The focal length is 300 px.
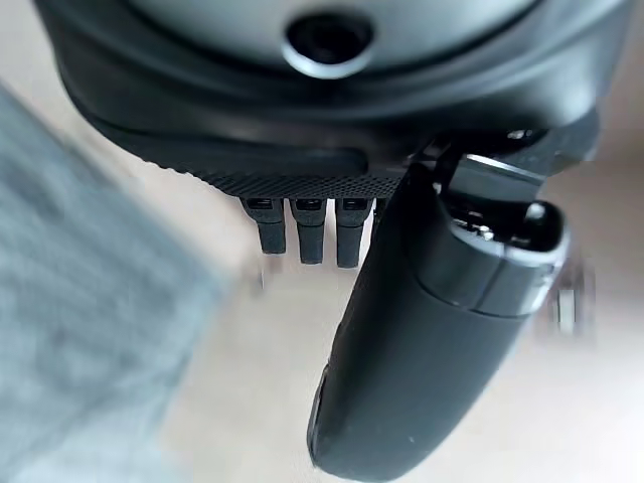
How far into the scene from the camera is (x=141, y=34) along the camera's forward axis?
43 mm

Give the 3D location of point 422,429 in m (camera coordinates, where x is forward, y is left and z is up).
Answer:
(0.070, -0.019, -0.040)

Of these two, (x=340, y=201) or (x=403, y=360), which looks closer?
(x=403, y=360)

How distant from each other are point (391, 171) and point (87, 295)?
0.726m

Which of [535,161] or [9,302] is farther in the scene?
[9,302]

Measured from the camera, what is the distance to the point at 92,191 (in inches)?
23.16

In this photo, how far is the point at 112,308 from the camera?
0.633 m

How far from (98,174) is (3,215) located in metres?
0.156

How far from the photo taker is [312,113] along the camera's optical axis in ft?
0.164

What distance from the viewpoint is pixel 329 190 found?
0.332 feet

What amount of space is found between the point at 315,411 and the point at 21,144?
70.1 centimetres

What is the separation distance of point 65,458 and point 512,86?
87.9cm

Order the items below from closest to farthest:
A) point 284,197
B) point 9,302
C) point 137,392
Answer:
point 284,197 < point 9,302 < point 137,392

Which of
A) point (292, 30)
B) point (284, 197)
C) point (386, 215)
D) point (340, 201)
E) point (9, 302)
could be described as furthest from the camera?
point (9, 302)

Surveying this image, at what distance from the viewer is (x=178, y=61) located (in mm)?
45

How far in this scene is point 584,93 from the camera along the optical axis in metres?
0.046

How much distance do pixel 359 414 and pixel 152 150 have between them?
7.0 cm

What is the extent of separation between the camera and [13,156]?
1.621 feet

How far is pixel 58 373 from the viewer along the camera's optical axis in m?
0.569

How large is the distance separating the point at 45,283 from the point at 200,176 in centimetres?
67.5

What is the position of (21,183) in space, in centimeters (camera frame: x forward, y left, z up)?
(50.7, 53.0, 11.9)

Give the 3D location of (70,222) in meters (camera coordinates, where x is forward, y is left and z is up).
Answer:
(0.567, 0.495, 0.058)

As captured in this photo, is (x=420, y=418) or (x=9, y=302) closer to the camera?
(x=420, y=418)
